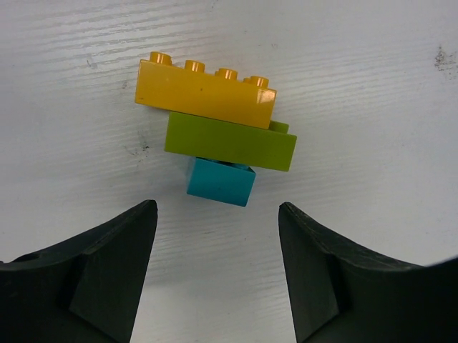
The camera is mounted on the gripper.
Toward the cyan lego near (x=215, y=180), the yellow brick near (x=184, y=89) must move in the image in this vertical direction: down.
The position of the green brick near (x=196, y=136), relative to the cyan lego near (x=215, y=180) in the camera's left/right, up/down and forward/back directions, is 0.9 centimetres left, 2.1 centimetres up and 0.7 centimetres back.
